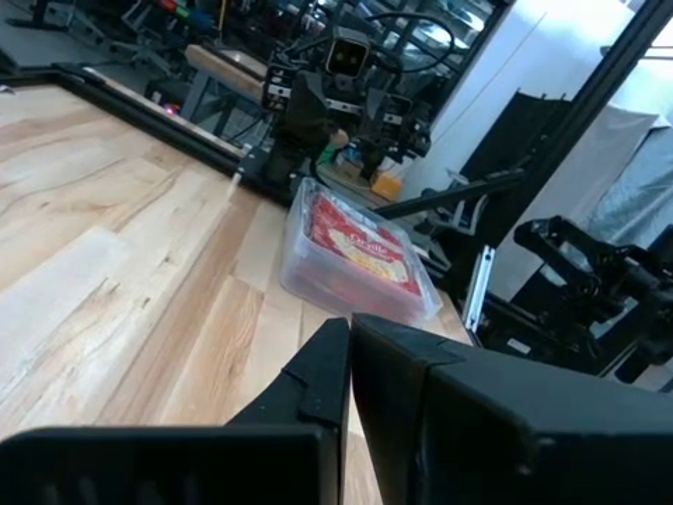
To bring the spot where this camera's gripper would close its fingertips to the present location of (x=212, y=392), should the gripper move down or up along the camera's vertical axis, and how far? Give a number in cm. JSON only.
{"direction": "down", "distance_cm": 8.2}

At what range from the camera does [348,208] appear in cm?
67.8

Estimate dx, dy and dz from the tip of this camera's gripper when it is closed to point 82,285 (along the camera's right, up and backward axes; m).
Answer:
(-0.206, -0.006, -0.237)

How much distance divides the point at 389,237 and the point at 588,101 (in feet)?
1.215

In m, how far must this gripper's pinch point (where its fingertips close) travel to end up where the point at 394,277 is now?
0.428

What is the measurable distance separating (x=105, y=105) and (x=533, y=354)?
87.0 centimetres

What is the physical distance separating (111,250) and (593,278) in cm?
77.3

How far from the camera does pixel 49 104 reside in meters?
0.607

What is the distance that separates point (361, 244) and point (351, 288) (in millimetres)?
75

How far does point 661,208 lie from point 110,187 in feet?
9.790

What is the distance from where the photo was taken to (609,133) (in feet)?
9.383

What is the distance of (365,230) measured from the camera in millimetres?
623

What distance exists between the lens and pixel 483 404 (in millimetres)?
48

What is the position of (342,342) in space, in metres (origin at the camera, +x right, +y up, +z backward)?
(0.001, -0.018, -0.089)

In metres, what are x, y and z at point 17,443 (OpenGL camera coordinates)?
(-0.025, -0.015, -0.033)

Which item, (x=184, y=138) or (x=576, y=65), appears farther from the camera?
(x=576, y=65)

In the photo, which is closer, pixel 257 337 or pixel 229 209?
pixel 257 337

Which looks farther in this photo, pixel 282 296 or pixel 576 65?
pixel 576 65

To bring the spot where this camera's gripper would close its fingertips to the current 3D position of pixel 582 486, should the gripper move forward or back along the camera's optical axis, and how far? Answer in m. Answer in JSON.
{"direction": "back", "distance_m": 0.073}

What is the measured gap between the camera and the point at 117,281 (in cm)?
37.4

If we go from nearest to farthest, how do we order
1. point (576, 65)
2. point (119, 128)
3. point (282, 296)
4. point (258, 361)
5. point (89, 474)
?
point (89, 474) < point (258, 361) < point (282, 296) < point (119, 128) < point (576, 65)

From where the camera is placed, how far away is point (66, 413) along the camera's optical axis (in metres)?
0.251

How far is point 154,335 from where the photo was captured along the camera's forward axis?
0.344 metres

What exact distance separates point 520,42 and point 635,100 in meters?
0.951

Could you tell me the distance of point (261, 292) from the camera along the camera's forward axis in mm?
490

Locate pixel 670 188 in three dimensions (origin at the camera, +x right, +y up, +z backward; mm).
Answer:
(1863, 356, -2651)

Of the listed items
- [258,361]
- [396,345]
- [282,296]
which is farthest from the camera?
[282,296]
